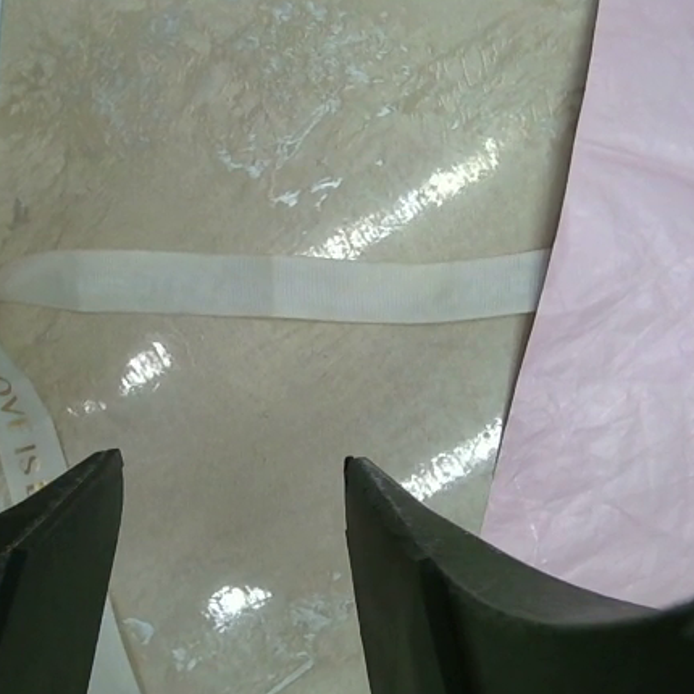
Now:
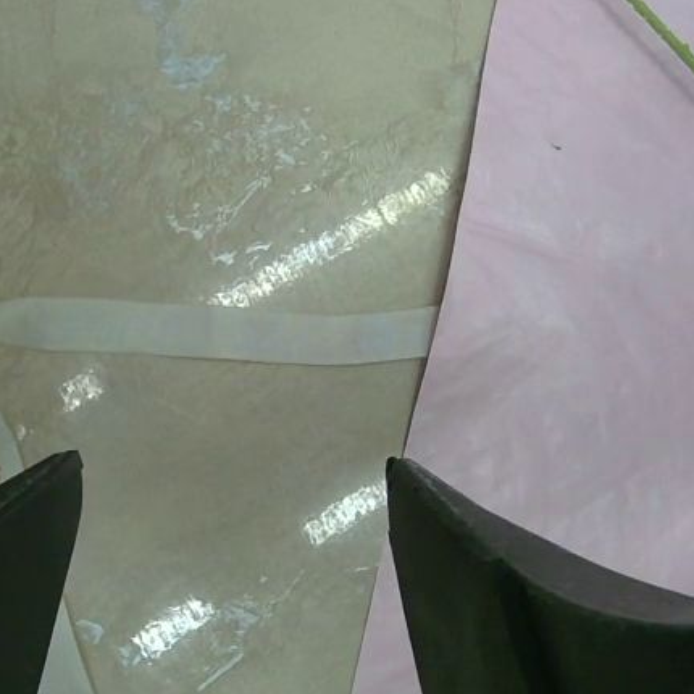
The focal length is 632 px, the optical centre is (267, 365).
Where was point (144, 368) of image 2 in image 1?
[194, 331]
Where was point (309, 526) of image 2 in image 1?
hidden
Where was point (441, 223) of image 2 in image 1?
[551, 147]
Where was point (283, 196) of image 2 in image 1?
[355, 121]
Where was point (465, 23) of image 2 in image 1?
out of view
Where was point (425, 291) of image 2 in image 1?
[531, 232]
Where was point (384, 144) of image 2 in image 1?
[480, 52]
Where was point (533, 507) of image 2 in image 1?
[668, 495]
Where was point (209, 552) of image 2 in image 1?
[272, 544]
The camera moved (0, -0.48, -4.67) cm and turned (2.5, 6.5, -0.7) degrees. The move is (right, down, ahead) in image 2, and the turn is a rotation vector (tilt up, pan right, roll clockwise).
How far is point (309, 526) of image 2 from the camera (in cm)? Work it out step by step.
In image 1: hidden, so can't triangulate
Depth ≈ 30.6 cm
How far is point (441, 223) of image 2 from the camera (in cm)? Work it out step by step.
In image 1: (551, 147)
Lens distortion: small
Without the rotation = (551, 147) rotated by (-2.5, -6.5, 0.7) degrees = (468, 189)
Shift in y = 189 − 223 = -34 px
Pixels from centre = 189 − 365 = -176 px
Depth = (focal length × move down − pixels from centre × move ahead) / shift = (632 × (-0.48) − (-176) × (-4.67)) / (-34) = (-303.36 − 821.92) / (-34) = -1125.28 / (-34) = 33.1 cm
